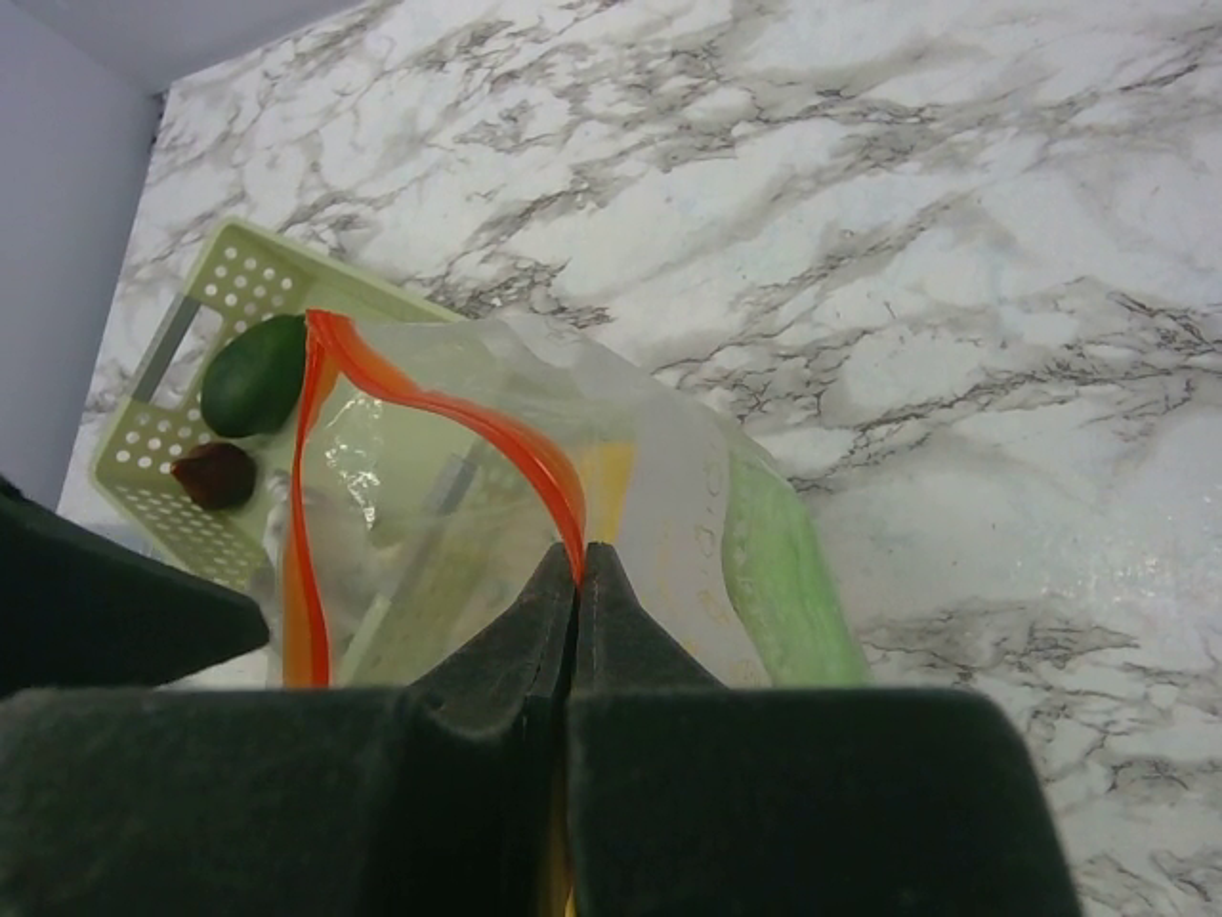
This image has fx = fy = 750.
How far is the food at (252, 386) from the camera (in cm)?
53.3
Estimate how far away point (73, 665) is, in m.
0.20
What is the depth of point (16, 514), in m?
0.20
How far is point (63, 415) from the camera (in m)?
0.72
